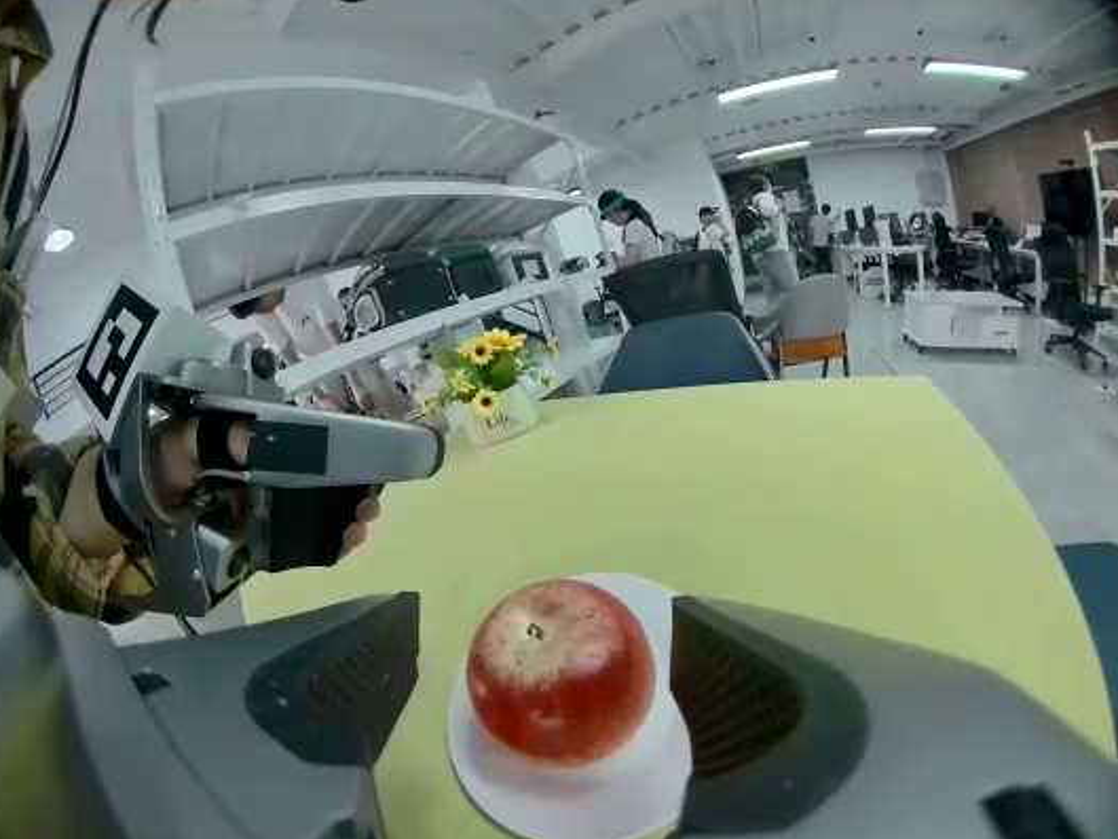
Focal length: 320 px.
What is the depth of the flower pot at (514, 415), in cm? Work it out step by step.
True size ≈ 11.7 cm
Opposite edges: (468, 431), (534, 402)
Size in pixels = √((534 − 468)² + (431 − 402)²) = 72 px
Distance = focal length × true size / size in pixels = 320 × 11.7 / 72 = 52.0 cm
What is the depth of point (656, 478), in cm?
30.0
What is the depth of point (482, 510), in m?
0.35
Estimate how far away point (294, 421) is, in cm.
10.6
